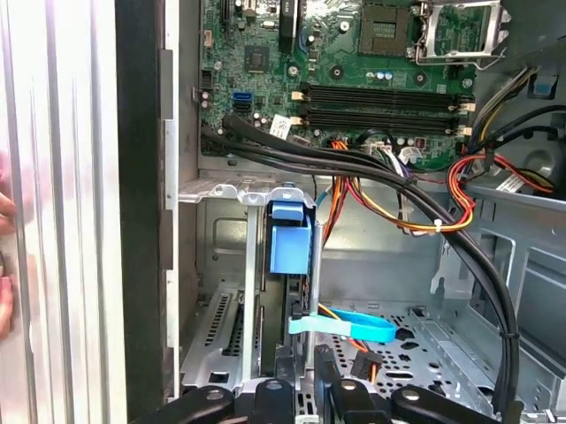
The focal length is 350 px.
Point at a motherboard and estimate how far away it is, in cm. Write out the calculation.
Location: (329, 65)
Endpoints: (201, 80), (472, 86)
Apparent size = √((472 − 201)² + (86 − 80)²) = 271 px
Physical size ≈ 24.1 cm
Depth = focal length × physical size / apparent size = 350 × 24.1 / 271 = 31.1 cm
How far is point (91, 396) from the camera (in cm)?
38.4
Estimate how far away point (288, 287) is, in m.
0.201
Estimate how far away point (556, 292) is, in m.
0.267
